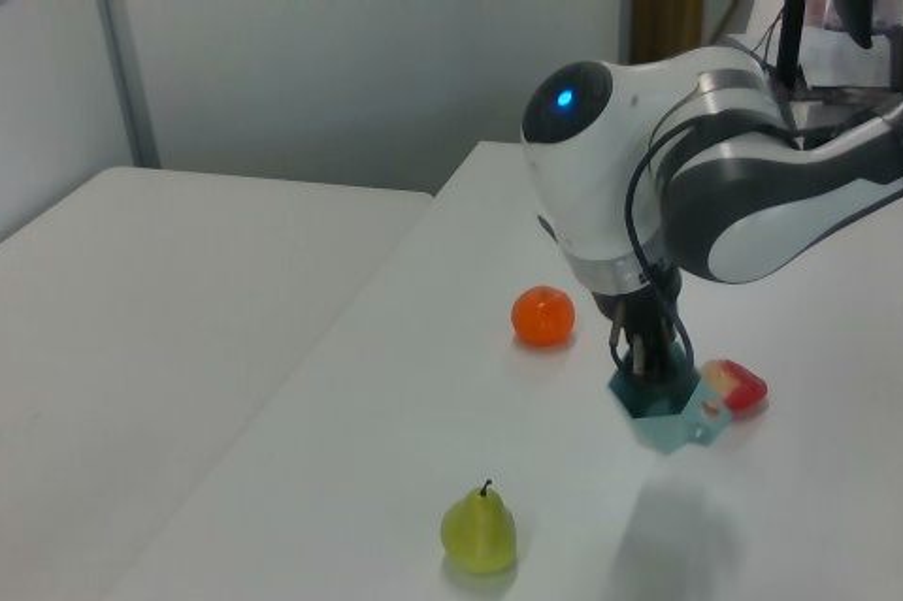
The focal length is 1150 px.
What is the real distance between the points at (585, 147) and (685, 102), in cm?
7.9
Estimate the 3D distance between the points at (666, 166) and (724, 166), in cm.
5.2
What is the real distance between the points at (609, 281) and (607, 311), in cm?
6.1
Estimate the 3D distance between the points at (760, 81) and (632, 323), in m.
0.226
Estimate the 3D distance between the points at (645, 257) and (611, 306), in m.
0.071
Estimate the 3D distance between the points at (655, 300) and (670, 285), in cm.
1.8
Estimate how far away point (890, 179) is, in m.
0.749
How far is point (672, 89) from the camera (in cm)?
79.4
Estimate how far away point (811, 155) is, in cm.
75.0
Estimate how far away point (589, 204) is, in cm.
82.9
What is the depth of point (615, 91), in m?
0.784
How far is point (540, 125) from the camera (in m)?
0.801
